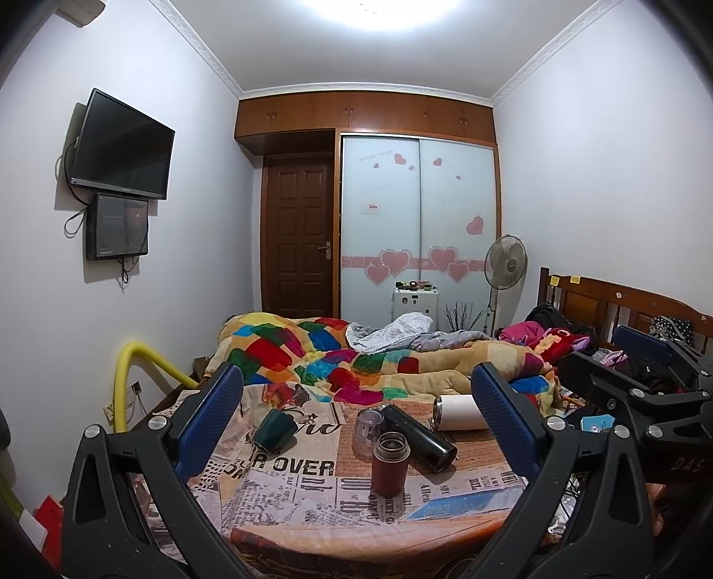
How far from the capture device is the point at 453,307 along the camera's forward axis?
8.028ft

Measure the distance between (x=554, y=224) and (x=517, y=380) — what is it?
1.299 m

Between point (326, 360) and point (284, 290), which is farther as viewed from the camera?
point (284, 290)

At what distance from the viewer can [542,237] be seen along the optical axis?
168.5 cm

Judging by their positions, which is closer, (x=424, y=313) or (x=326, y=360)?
(x=326, y=360)

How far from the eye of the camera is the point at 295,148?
9.002 feet

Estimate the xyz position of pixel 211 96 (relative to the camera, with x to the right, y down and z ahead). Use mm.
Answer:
(-1216, -1576, 1616)

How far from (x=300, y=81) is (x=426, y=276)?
2.250 metres

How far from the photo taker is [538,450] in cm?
6.1

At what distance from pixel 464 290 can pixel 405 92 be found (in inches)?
79.34

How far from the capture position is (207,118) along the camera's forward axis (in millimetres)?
1657

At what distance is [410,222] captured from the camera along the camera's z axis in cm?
238.6

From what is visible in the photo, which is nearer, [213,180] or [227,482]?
[227,482]

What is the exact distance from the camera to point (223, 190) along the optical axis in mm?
2194

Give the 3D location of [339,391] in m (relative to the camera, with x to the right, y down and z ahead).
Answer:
(-0.060, 0.337, 0.842)

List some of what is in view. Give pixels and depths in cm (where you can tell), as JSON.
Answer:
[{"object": "brightly lit ceiling", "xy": [369, 48]}, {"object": "dark brown wooden door", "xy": [298, 240], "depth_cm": 302.0}, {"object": "pedestal fan", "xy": [506, 261], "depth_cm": 187.4}, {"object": "black wall-mounted television", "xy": [122, 145]}, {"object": "wooden headboard", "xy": [624, 303]}]

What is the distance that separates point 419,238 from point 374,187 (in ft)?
2.024

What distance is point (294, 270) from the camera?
3.064 m
